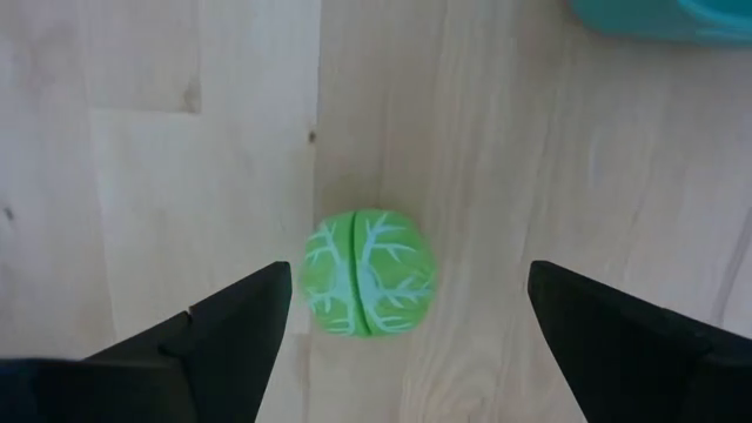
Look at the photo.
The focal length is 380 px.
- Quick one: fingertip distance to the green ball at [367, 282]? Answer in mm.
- 23 mm
